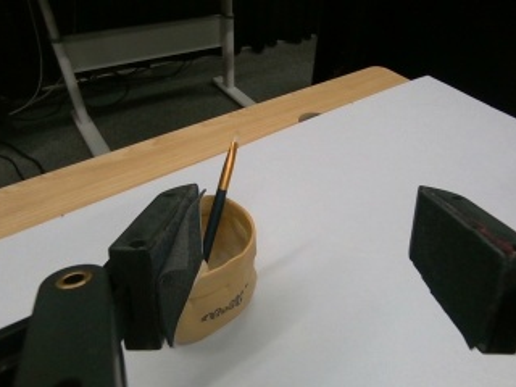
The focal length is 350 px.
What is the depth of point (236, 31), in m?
2.191
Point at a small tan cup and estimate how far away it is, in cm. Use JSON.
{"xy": [224, 273], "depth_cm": 21.8}
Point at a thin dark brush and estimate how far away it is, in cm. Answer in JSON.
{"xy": [220, 200], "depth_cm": 25.0}
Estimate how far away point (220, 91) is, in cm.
189.6
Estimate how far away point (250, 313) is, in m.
0.273
